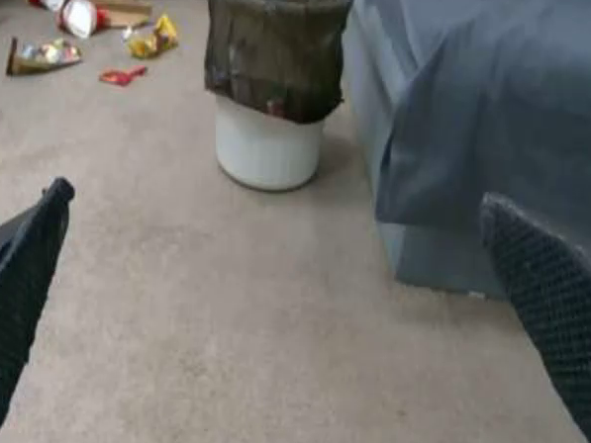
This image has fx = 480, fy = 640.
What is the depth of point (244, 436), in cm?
50.1
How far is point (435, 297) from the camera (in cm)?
68.9
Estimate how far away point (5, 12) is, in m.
1.534
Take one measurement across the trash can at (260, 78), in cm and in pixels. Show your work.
Actual size ≈ 23.1 cm
Edges: (205, 76), (340, 82)
Size in the image = √((340 − 205)² + (82 − 76)²) = 135 px
